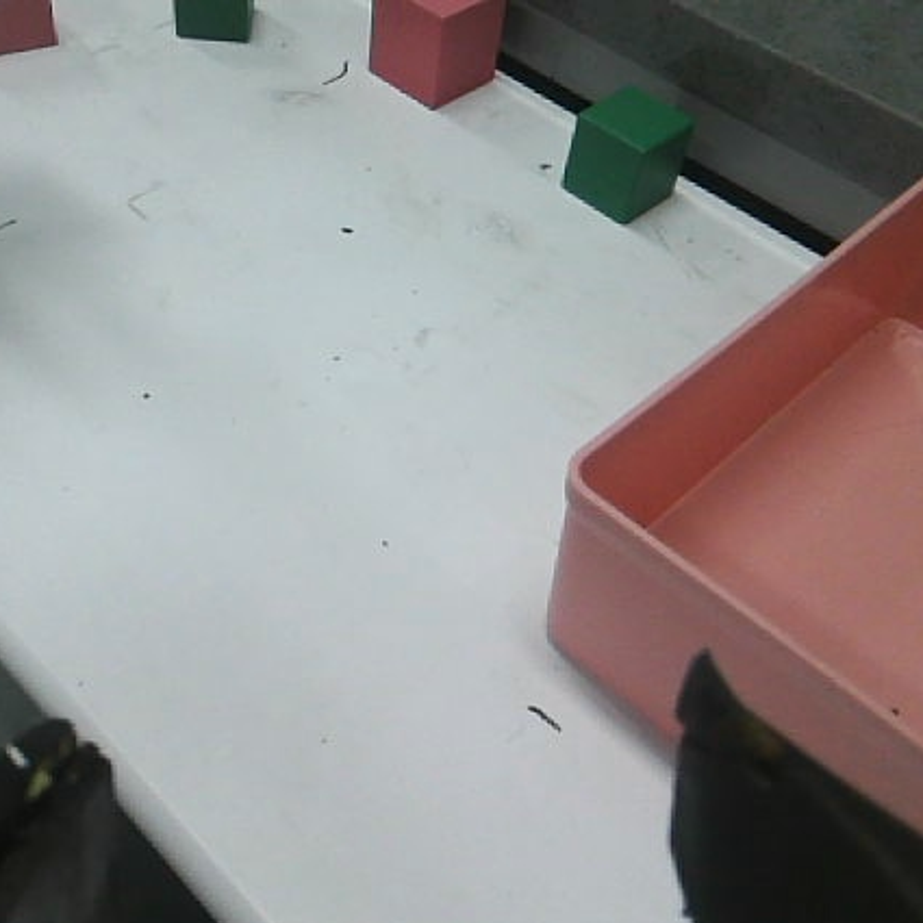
measured fingertip distance to the pink bin located at (832, 511) = 17.0 inches.
